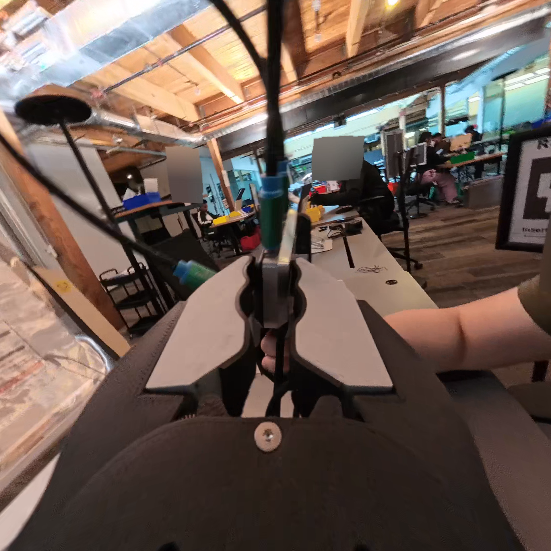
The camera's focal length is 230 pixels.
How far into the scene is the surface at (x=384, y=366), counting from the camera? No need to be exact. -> About 7 cm
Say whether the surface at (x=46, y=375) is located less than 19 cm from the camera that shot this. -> No
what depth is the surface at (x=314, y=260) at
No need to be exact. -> About 120 cm
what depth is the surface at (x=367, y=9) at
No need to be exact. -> About 355 cm
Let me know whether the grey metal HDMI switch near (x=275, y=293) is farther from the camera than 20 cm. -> No
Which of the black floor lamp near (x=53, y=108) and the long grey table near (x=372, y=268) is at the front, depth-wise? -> The long grey table
